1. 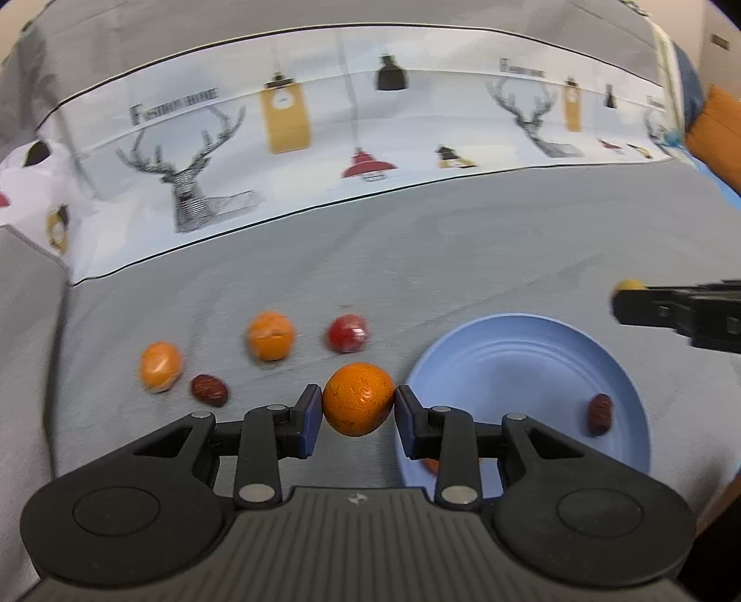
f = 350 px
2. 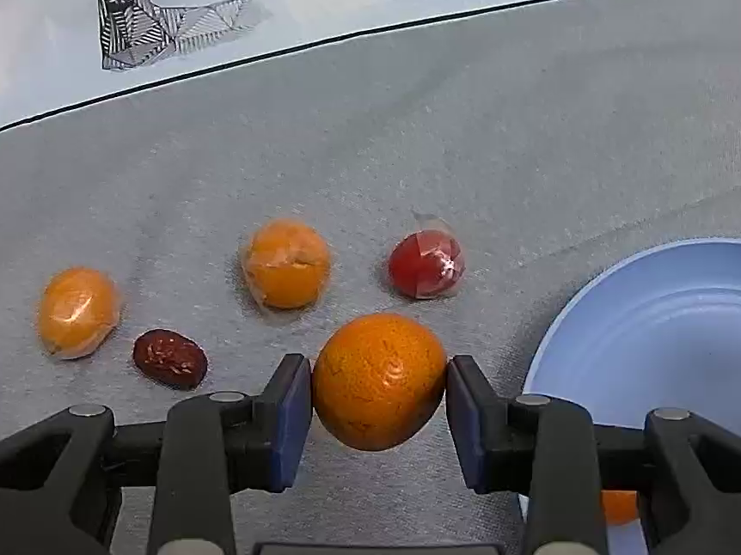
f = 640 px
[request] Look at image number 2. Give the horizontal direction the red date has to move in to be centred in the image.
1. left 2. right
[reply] 2
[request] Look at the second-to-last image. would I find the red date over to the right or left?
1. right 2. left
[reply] 1
